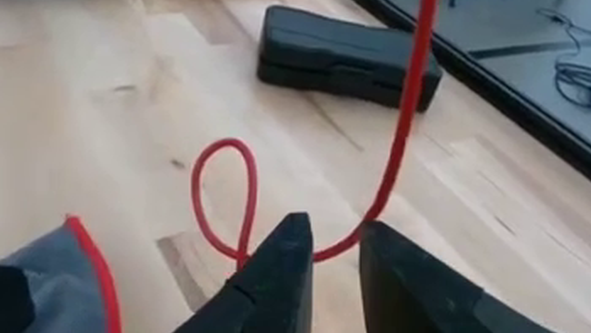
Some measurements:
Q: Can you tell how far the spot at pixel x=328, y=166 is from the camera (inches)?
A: 15.7 inches.
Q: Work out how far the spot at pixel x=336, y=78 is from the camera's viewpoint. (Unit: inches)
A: 18.3 inches.
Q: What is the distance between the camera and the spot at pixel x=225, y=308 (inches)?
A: 2.7 inches.
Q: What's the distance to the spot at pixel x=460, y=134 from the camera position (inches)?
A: 18.7 inches.
